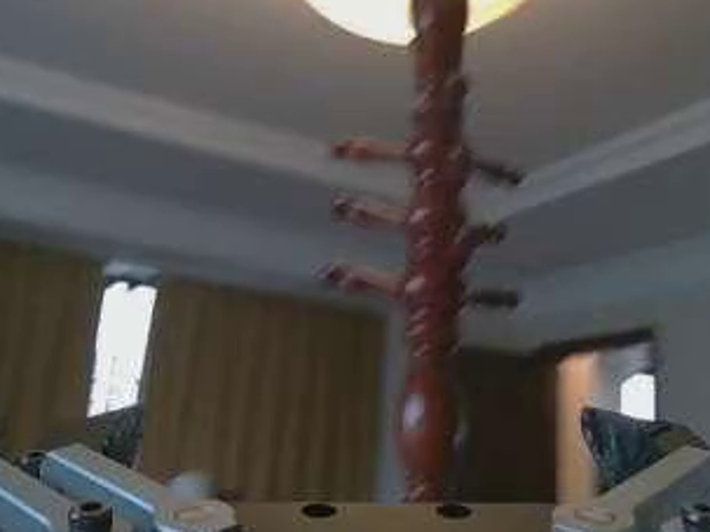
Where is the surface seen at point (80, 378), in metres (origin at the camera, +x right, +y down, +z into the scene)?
(-1.509, 0.617, 5.025)

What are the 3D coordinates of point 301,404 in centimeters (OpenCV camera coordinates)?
(-33.0, 83.3, 560.2)

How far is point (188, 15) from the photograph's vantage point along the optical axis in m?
3.09

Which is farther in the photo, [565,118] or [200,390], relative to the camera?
[200,390]

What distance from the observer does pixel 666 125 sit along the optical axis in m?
3.62

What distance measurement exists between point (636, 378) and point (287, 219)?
205.2cm

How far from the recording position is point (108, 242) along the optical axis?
15.605 feet

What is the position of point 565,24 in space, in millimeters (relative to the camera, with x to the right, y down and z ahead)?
(684, -786, 2958)

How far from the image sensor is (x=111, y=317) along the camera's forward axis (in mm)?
5191

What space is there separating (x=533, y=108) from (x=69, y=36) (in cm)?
179.6

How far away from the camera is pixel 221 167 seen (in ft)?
13.60

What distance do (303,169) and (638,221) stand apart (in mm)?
1638

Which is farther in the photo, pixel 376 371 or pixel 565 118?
pixel 376 371

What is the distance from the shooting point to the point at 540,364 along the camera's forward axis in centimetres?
560.2

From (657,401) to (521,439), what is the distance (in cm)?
96.7

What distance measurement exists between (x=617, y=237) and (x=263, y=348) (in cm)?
216.6

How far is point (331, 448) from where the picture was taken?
564.4 cm

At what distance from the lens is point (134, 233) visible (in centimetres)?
469.1

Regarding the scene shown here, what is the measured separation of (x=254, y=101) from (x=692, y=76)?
1.69m

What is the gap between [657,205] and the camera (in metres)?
4.19
